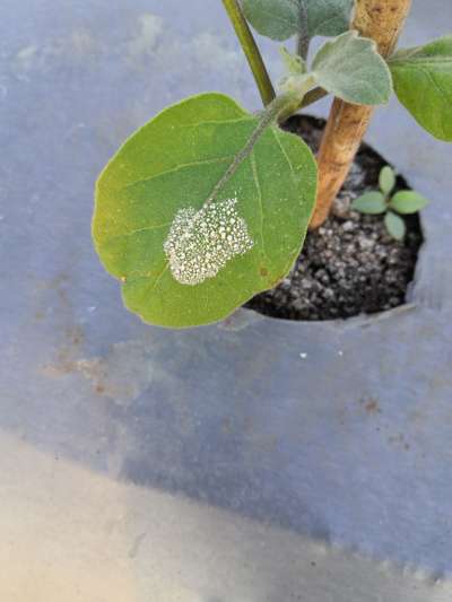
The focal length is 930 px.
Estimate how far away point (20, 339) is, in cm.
39.1
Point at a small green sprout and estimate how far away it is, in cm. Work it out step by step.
Location: (390, 203)
Endpoints: (366, 192), (416, 212)
Size in pixels = sqrt((416 - 366)^2 + (212 - 192)^2) = 54 px
Real size: about 2.3 cm
Distance = focal length * real size / size in pixels = 930 * 2.3 / 54 = 39.6 cm
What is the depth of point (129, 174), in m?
0.264
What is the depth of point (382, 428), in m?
0.374
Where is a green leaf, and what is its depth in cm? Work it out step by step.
Location: (194, 224)
Endpoints: (124, 301), (276, 127)
Size in pixels = sqrt((276 - 124)^2 + (301 - 127)^2) = 231 px
Real size: about 6.7 cm
Distance = focal length * real size / size in pixels = 930 * 6.7 / 231 = 27.0 cm
